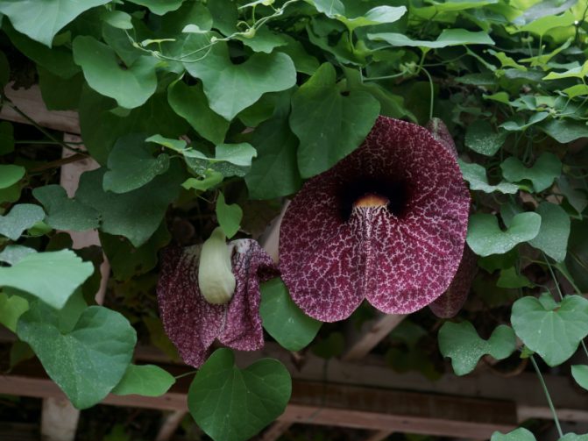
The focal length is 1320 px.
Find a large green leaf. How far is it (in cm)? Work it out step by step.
Pixel: (438, 42)
Endpoints: (367, 37), (491, 39)
Size in pixels = √((491 - 367)² + (39 - 37)²) = 124 px
Physical size ≈ 10.5 cm
Distance = focal length × physical size / size in pixels = 1320 × 10.5 / 124 = 111.8 cm
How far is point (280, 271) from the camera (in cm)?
110.6
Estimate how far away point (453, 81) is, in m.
1.266
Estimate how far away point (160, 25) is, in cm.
109.5
